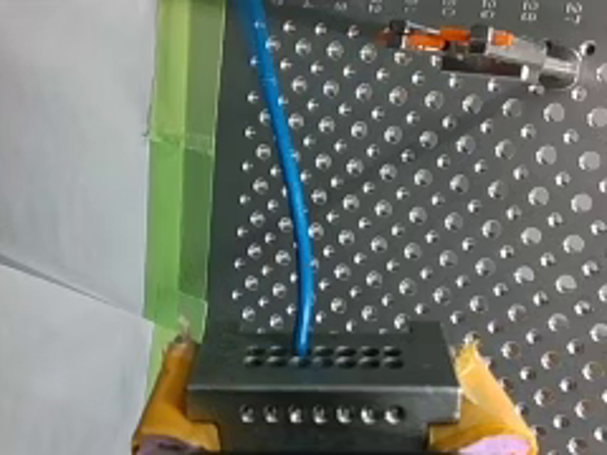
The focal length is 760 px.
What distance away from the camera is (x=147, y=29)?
480mm

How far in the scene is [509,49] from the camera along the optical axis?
0.733 feet

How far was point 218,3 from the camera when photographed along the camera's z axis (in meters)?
0.45

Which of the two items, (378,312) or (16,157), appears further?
(16,157)

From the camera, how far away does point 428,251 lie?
15.93 inches

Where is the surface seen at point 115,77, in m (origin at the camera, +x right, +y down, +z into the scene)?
(-0.121, -0.097, 0.499)

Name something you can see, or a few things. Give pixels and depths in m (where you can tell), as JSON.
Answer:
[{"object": "blue cable", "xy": [282, 155]}, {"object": "grey metal connector", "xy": [324, 365]}, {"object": "orange-tipped clip", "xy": [474, 51], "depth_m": 0.217}]

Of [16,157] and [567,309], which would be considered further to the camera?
[16,157]

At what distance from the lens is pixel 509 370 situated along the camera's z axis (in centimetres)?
39.1

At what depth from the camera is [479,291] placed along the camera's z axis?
0.39 meters

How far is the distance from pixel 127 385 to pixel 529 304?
0.952 ft

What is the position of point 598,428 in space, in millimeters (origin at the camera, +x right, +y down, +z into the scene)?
(146, 100, 373)

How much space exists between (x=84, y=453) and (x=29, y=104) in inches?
10.22

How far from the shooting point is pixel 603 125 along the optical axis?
35.6 centimetres

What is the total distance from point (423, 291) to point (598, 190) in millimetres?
103

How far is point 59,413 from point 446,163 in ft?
1.20

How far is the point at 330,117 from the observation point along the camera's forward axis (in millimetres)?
424

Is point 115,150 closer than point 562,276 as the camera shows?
No
